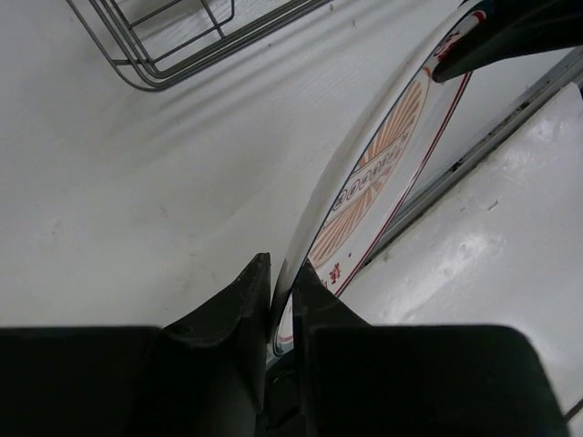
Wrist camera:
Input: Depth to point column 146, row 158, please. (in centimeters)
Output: Around 32.2 cm.
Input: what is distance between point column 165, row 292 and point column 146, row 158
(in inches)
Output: Around 5.2 in.
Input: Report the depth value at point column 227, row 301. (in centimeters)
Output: Around 9.3 cm.
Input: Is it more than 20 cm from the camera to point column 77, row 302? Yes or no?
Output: Yes.
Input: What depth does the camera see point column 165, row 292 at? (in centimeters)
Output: Around 35.7 cm.
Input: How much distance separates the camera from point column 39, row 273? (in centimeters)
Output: Around 31.9 cm.
